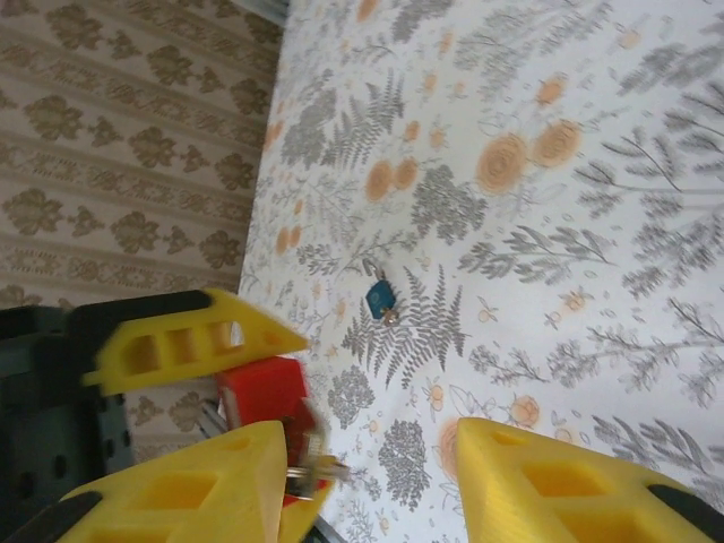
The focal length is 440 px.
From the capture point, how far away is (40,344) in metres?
0.117

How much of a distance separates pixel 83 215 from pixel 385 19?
0.521m

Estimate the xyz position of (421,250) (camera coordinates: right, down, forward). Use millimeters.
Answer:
(45, -17, 356)

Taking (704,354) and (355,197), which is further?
(355,197)

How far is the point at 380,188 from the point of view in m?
0.421

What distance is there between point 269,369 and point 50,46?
756 mm

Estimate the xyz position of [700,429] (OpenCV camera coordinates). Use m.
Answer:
(0.142, 0.067, 0.185)

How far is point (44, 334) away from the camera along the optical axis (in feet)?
0.391

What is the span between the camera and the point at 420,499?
31.0 cm

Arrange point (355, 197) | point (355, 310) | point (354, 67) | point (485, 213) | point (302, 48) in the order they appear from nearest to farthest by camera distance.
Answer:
1. point (485, 213)
2. point (355, 310)
3. point (355, 197)
4. point (354, 67)
5. point (302, 48)

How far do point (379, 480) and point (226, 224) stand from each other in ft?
1.835

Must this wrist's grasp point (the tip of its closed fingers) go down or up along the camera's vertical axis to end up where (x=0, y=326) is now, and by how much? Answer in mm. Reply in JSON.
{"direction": "up", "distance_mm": 19}

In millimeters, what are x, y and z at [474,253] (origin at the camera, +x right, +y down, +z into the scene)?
(76, -12, 309)

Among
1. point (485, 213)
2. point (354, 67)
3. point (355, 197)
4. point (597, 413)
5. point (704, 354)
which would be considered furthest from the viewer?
point (354, 67)

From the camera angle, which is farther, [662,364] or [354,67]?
[354,67]

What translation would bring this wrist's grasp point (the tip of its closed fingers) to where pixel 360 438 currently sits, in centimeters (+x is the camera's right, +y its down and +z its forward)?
(-0.5, 10.8, 28.6)

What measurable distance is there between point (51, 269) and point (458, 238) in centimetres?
61.6

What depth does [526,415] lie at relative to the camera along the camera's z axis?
0.833 feet

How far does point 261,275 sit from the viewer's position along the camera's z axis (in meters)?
0.638

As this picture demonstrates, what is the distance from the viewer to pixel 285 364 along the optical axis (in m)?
0.125

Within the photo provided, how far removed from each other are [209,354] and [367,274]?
0.933 feet

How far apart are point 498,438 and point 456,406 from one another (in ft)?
0.752

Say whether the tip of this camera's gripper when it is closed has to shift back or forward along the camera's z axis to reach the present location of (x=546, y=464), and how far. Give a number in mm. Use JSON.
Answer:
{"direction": "back", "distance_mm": 23}

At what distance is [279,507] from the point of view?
0.087 meters

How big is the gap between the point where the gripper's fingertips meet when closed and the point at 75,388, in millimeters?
84

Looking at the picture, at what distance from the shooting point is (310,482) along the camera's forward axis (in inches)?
4.54

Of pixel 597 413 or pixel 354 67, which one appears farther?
pixel 354 67
